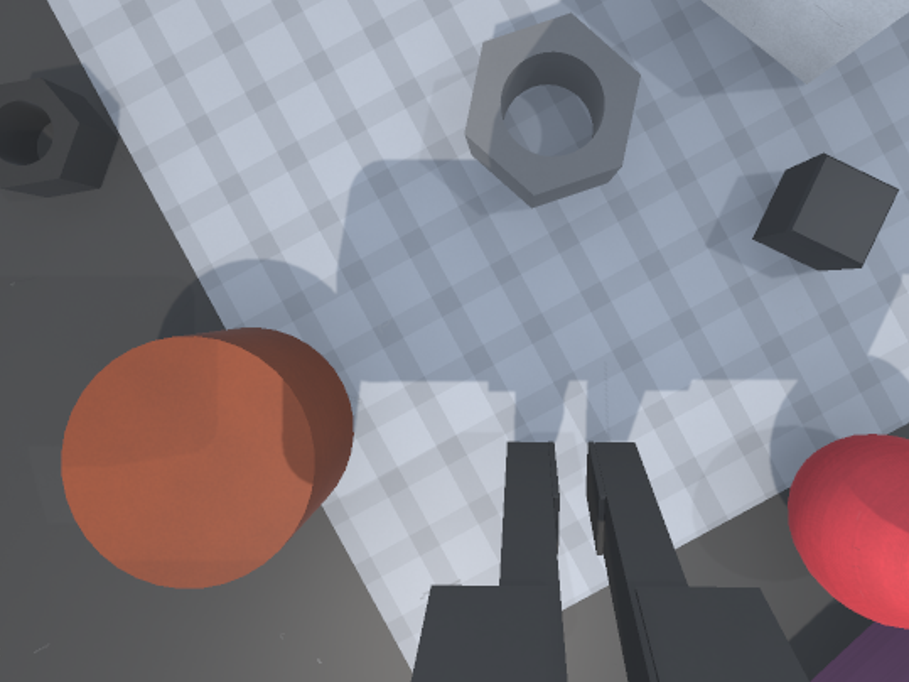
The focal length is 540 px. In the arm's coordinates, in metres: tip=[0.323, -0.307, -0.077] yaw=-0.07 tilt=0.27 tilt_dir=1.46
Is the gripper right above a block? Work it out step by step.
Block: at (825, 213)
Going straight down, the gripper lands at: (564, 448)
Offset right in the image: about 0.061 m
Offset up in the image: about 0.062 m
Image right, in the arm's axes = (cos(yaw), sin(yaw)) = (cos(-0.07), sin(-0.07)) = (0.998, -0.070)
Image up, in the arm's axes = (-sin(yaw), cos(yaw)) = (0.070, 0.998)
Move = offset right * image right + offset up * image up = 0.061 * (0.998, -0.070) + 0.062 * (0.070, 0.998) = (0.065, 0.058) m
Target = tip + move = (0.323, -0.307) + (0.065, 0.058) = (0.388, -0.249) m
Length of the move = sqrt(0.065^2 + 0.058^2) = 0.087 m
Lined up (within 0.02 m)? 0.087 >= 0.02, so no
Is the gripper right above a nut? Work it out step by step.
Nut: at (570, 70)
Going straight down, the gripper lands at: (564, 448)
Offset right in the image: about 0.000 m
Offset up in the image: about 0.099 m
Image right, in the arm's axes = (cos(yaw), sin(yaw)) = (cos(-0.07), sin(-0.07)) = (0.998, -0.070)
Image up, in the arm's axes = (-sin(yaw), cos(yaw)) = (0.070, 0.998)
Move = offset right * image right + offset up * image up = 0.000 * (0.998, -0.070) + 0.099 * (0.070, 0.998) = (0.007, 0.099) m
Target = tip + move = (0.323, -0.307) + (0.007, 0.099) = (0.330, -0.208) m
Length of the move = sqrt(0.007^2 + 0.099^2) = 0.099 m
Lined up (within 0.02 m)? 0.099 >= 0.02, so no
